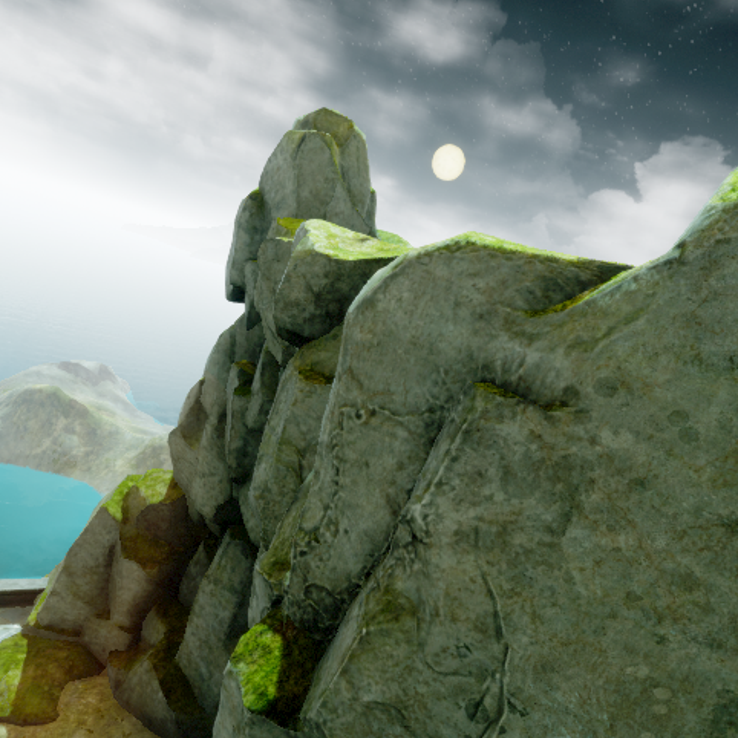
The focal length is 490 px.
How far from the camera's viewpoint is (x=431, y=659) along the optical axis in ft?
11.1

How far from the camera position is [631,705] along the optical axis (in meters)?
2.82

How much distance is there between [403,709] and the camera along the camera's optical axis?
3.44m

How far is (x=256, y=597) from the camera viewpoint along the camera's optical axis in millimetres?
5456

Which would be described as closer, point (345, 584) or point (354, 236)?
point (345, 584)

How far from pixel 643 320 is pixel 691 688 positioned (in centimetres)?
221

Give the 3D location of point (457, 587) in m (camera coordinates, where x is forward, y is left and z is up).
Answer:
(3.37, -0.63, -1.56)

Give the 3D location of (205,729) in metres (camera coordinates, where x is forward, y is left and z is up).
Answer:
(14.90, 5.35, -11.79)

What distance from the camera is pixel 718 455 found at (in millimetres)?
2858

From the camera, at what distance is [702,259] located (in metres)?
3.07

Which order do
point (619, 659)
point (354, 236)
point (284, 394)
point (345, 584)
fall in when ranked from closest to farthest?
point (619, 659)
point (345, 584)
point (284, 394)
point (354, 236)

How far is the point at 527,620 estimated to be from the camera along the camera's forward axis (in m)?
3.13

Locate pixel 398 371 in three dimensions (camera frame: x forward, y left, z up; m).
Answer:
(4.27, -0.25, -0.03)

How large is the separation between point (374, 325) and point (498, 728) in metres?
3.19

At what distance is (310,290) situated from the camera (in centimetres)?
840

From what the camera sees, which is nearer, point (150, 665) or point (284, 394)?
point (284, 394)

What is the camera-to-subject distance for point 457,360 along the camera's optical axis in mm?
4041

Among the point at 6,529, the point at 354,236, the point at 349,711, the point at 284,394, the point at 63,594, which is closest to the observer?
the point at 349,711

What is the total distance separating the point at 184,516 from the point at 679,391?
1917 cm

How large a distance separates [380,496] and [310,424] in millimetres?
3687

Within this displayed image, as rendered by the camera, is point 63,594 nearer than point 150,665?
No

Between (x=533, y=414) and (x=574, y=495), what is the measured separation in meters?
0.59

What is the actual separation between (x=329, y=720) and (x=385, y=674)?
66cm
